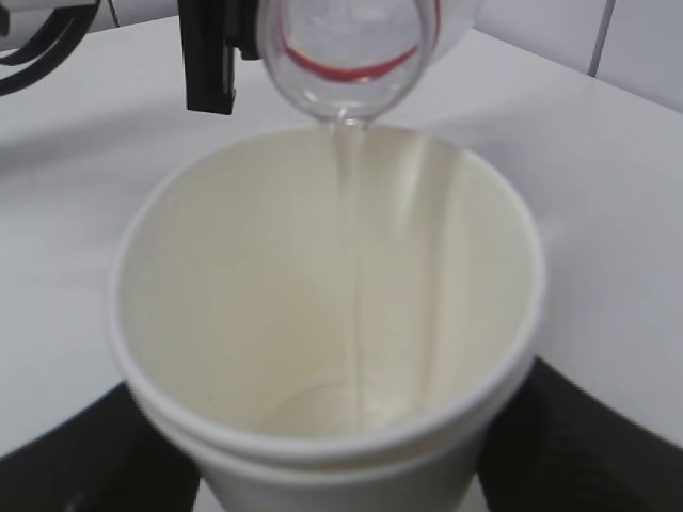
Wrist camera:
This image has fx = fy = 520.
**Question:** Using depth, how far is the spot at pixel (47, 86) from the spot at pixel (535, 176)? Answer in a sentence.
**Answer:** The 3D distance between the spot at pixel (47, 86) and the spot at pixel (535, 176) comes to 45.4cm.

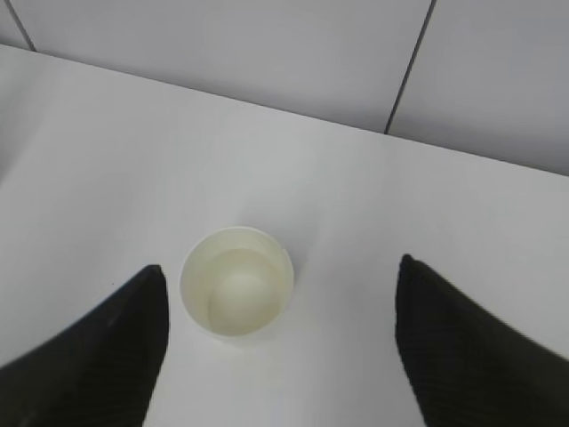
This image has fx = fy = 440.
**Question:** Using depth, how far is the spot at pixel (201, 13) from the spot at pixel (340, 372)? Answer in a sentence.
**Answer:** The 3D distance between the spot at pixel (201, 13) and the spot at pixel (340, 372) comes to 32.8cm.

